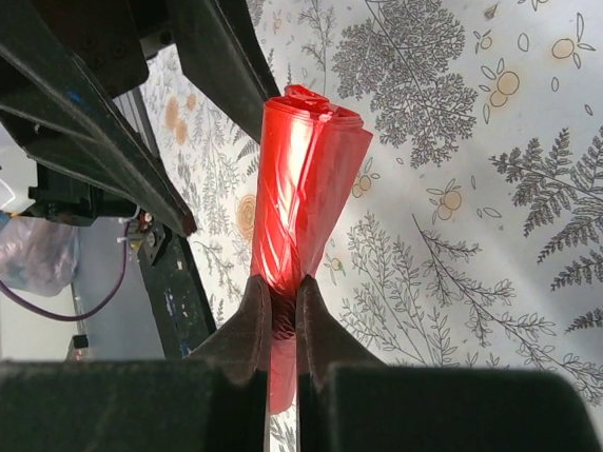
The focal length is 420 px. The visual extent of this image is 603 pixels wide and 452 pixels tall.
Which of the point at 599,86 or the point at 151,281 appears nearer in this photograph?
the point at 599,86

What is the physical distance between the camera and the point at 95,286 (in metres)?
0.79

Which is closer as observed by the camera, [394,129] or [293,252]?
[293,252]

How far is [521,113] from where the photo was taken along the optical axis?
0.624ft

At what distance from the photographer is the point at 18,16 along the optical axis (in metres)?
0.11

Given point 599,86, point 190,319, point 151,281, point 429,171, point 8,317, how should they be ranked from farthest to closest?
point 8,317
point 151,281
point 190,319
point 429,171
point 599,86

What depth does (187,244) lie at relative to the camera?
0.48 m

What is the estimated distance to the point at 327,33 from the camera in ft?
0.95

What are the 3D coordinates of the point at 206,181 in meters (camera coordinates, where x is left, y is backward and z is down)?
(0.099, -0.427, -0.046)

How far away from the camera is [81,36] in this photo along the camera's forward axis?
0.15 metres

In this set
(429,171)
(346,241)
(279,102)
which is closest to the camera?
(279,102)

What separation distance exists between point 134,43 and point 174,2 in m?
0.03

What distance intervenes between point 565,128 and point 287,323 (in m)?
0.14

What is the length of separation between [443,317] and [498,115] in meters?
0.10

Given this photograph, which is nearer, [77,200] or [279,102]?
[279,102]

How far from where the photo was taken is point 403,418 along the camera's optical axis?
0.03m

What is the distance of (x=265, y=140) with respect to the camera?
4.92 inches

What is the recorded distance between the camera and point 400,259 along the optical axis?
24.1cm

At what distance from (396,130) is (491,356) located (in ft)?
0.43

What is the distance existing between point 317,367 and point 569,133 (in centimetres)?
16.3

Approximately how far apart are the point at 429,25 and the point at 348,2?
0.07 metres

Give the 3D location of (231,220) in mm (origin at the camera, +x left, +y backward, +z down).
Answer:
(66, -389, -5)

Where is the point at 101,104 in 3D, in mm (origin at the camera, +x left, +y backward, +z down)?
(57, -117, -35)
